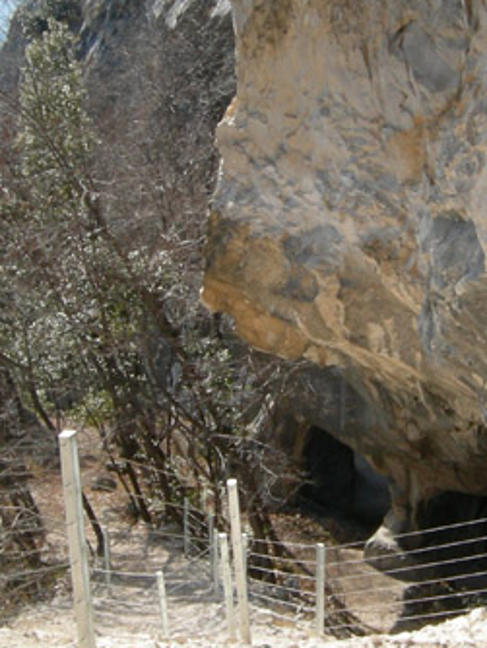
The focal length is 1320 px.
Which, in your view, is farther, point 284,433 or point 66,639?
point 284,433

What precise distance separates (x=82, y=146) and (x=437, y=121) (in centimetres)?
801

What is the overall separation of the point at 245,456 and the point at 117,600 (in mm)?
3397

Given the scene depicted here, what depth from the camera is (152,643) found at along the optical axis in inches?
263

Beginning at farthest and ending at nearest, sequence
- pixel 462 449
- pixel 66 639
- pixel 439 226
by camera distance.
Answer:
pixel 462 449, pixel 439 226, pixel 66 639

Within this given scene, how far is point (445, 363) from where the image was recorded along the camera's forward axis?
954cm

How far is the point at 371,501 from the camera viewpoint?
66.9 feet

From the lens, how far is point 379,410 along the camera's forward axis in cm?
1589

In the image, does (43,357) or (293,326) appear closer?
(293,326)

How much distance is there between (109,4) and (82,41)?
129cm

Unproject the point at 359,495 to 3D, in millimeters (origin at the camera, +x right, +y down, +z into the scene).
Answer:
(1802, 2644, 20439)

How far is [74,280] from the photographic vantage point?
51.9 ft

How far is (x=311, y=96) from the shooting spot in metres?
10.2

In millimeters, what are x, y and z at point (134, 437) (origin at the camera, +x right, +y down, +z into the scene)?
(-1354, 1421, 16932)

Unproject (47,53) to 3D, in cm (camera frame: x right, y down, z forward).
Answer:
(-270, -374, 1836)

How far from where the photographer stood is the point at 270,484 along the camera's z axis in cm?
1577

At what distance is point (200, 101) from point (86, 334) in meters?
5.16

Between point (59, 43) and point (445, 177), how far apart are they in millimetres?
12068

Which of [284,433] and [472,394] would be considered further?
[284,433]

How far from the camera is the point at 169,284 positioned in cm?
1552

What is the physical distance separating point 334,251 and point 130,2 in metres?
15.2

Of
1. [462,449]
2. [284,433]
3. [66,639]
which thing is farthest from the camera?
[284,433]

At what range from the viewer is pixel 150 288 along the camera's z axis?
15247 millimetres
